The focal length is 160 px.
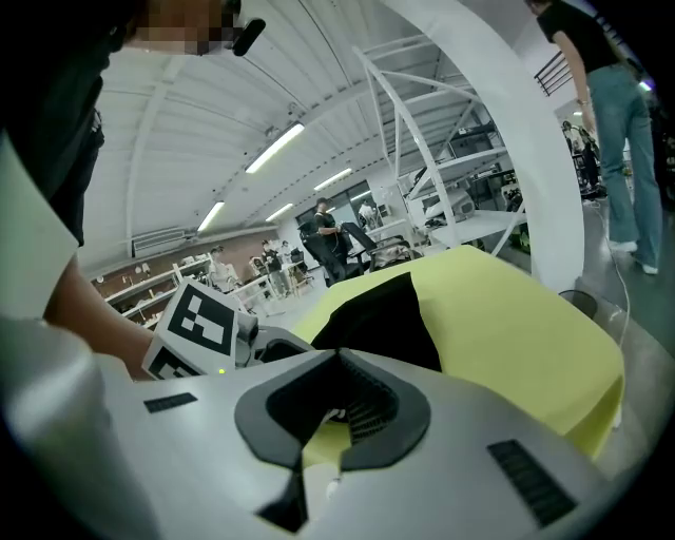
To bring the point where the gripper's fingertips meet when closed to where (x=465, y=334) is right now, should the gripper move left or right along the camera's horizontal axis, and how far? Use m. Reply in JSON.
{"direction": "right", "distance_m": 0.205}

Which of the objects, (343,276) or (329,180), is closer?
(343,276)

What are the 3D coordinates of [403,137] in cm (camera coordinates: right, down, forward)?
(51.1, -106.2, 99.2)

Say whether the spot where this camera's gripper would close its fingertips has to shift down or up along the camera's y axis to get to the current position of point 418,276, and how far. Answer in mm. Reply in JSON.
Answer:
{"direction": "up", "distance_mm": 38}

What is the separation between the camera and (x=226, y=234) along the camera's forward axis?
4385 millimetres

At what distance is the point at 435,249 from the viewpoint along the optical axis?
221.8 cm

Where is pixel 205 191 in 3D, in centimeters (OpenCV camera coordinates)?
(-267.3, -161.7, 245.1)

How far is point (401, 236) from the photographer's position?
1685 mm

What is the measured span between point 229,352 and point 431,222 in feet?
5.071

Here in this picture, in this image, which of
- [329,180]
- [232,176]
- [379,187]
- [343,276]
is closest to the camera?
[343,276]

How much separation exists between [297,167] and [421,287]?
13.602 feet

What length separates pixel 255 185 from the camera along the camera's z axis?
330.8 centimetres

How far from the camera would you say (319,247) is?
1720 mm

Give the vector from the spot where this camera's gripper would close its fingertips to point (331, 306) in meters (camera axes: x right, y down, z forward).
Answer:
(-0.018, 0.072, 0.467)

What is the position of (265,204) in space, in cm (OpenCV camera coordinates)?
(-234.3, -217.4, 462.8)

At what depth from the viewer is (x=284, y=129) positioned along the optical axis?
1.983m

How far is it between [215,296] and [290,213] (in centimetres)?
577.2

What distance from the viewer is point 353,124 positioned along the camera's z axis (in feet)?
8.268

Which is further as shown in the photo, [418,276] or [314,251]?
[314,251]

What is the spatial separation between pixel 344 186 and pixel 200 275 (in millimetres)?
5124

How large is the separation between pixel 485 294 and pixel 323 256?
1.613 metres

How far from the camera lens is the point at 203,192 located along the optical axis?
2.449 metres

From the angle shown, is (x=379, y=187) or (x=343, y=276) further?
(x=379, y=187)

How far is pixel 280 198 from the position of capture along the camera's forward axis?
467.3cm

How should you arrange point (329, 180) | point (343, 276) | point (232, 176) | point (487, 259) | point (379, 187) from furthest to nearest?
point (379, 187)
point (329, 180)
point (232, 176)
point (343, 276)
point (487, 259)

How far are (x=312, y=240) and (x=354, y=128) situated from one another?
2861 millimetres

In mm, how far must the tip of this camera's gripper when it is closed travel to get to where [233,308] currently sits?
102
